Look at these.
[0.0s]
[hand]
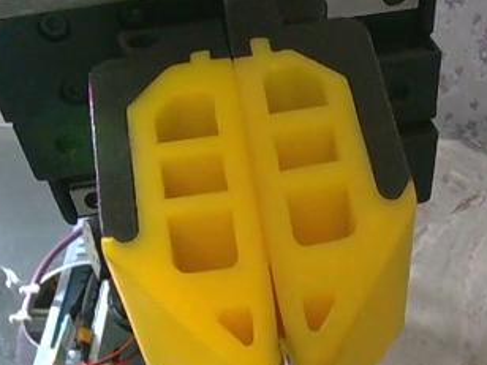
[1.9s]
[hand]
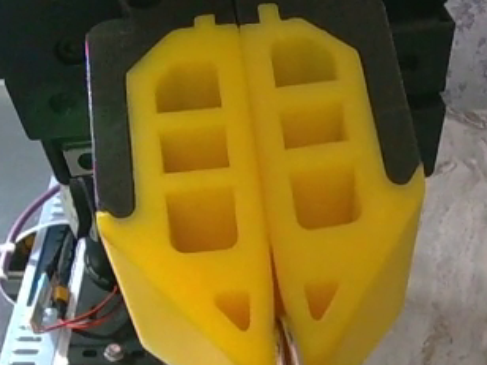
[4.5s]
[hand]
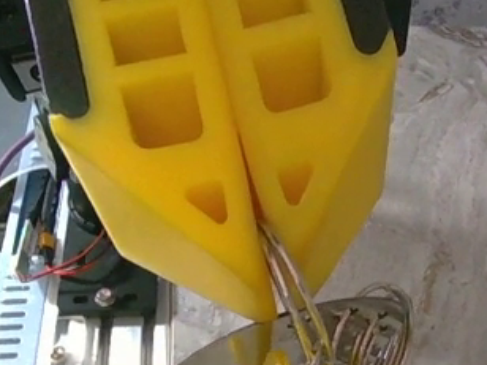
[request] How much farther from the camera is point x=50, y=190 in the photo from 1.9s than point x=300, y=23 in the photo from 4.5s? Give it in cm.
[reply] 48.1
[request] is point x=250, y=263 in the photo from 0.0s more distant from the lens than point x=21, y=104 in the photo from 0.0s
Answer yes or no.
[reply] no
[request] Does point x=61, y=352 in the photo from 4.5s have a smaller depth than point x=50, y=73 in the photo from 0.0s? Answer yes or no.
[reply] no
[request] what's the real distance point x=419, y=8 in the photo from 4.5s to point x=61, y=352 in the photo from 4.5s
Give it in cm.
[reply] 57.4
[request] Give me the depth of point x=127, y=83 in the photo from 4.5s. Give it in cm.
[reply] 8.8
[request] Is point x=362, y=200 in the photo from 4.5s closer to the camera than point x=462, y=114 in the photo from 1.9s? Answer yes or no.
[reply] yes
